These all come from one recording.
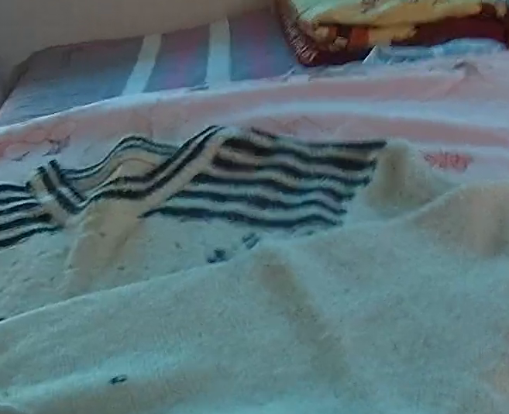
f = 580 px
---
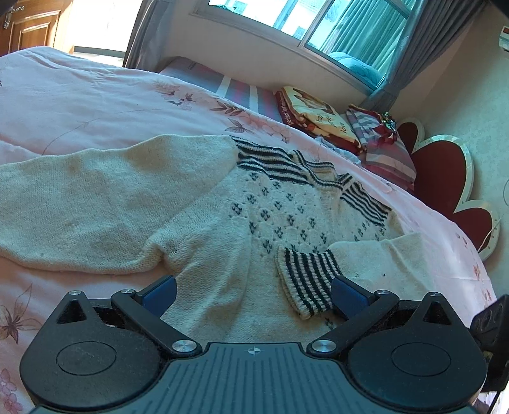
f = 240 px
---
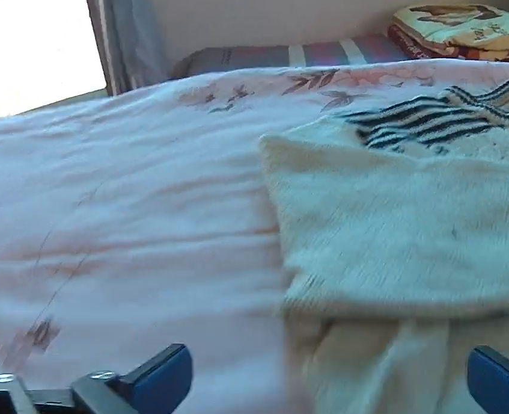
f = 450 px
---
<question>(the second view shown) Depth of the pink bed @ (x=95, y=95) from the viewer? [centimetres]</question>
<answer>25.0</answer>
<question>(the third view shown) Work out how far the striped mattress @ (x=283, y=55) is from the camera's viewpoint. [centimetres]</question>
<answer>163.5</answer>
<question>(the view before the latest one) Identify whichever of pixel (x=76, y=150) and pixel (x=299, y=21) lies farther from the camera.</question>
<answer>pixel (x=299, y=21)</answer>
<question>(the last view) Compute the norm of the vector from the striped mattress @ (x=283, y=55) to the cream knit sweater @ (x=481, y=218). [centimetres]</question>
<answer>150.8</answer>
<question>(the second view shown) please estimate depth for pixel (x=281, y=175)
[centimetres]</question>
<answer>31.1</answer>
